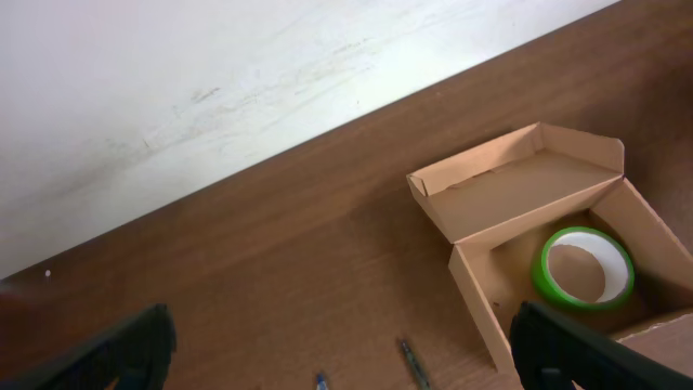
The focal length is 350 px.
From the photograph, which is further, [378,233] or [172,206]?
[172,206]

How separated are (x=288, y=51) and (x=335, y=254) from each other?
276 millimetres

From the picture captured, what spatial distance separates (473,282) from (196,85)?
0.39m

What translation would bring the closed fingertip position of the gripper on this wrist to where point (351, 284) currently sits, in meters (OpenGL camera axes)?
(0.007, -0.087, -0.385)

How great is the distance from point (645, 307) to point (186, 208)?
64.7 centimetres

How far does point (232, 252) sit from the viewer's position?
0.54 m

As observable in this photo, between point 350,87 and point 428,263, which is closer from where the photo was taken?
point 428,263

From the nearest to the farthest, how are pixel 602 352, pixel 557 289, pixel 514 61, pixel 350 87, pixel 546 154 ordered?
pixel 602 352, pixel 557 289, pixel 546 154, pixel 350 87, pixel 514 61

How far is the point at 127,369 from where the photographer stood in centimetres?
7.7

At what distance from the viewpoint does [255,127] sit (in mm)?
524

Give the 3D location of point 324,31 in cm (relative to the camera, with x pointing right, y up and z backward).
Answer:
(-2.8, 20.0, -42.8)

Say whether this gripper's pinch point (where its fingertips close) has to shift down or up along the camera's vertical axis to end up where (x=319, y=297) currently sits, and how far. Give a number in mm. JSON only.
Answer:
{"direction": "down", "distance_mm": 105}

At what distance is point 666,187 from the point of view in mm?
444

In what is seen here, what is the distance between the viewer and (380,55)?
1.619 feet

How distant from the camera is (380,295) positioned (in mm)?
466

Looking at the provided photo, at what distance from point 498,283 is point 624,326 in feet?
0.45

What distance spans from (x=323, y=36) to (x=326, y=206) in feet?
0.78

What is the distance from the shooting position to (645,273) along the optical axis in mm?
382

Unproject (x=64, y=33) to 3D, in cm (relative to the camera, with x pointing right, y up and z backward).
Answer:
(-26.9, 15.5, -33.1)

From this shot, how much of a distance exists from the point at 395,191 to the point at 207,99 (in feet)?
0.94

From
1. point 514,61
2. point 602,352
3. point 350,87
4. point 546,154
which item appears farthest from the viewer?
point 514,61

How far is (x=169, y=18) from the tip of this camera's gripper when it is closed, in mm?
380

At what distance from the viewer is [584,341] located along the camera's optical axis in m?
0.07

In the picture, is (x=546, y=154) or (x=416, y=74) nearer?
(x=546, y=154)

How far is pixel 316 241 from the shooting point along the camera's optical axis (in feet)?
1.70

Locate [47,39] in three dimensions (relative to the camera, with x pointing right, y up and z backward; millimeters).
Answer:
(-285, 149, -331)

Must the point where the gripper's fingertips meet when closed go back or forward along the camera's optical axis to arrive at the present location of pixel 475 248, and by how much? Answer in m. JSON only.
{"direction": "forward", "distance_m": 0.323}
